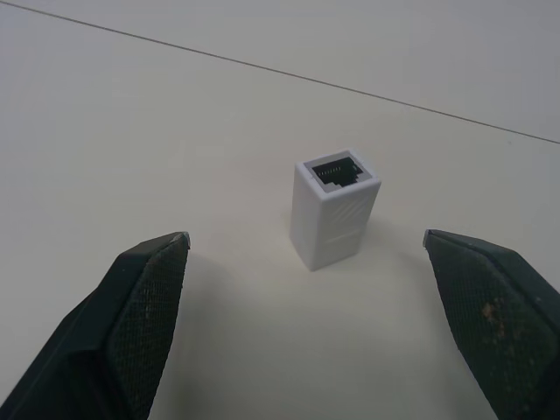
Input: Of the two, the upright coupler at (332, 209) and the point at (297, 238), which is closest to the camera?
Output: The upright coupler at (332, 209).
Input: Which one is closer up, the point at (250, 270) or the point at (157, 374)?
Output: The point at (157, 374).
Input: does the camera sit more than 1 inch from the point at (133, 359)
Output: Yes.
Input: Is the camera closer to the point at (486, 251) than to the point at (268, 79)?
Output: Yes.
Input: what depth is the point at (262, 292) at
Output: ~5 inches.
